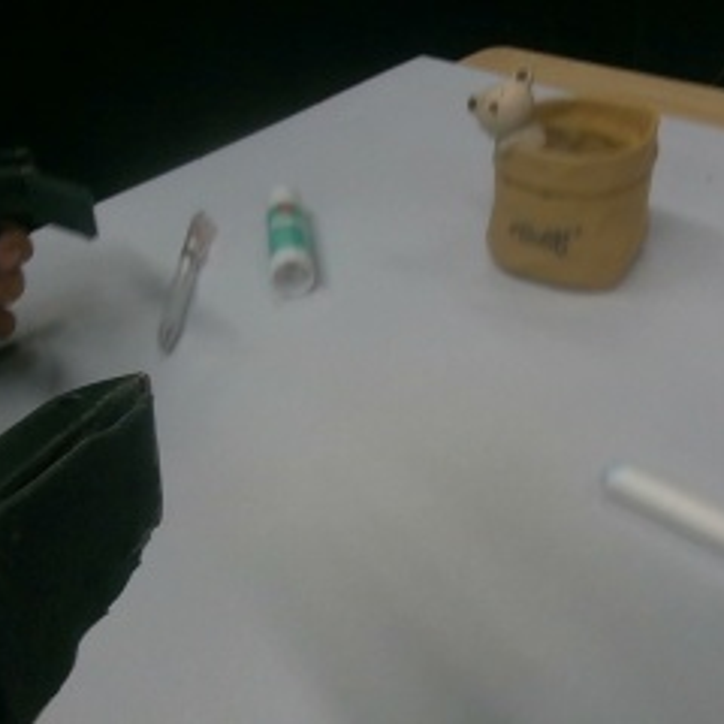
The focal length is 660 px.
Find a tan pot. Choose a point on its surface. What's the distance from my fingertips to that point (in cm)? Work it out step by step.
Where the fingertips would meet: pixel (461, 399), depth ≈ 11.2 cm
Tan pot: pixel (571, 185), depth ≈ 30.0 cm
Ahead = object depth − fingertip depth = 30.0 − 11.2 = 18.8 cm
Right of the fingertips ≈ 6.6 cm
Down from the fingertips ≈ -8.7 cm
Straight-line distance = √(ahead² + right² + down²) = √(18.8² + 6.6² + (-8.7)²) = 21.7 cm
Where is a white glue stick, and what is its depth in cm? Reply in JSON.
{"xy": [291, 263], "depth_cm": 37.3}
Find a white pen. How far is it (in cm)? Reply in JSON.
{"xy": [200, 236], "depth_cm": 44.4}
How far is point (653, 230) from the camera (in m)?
0.37
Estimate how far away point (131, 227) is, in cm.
48.4
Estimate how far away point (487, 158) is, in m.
0.47
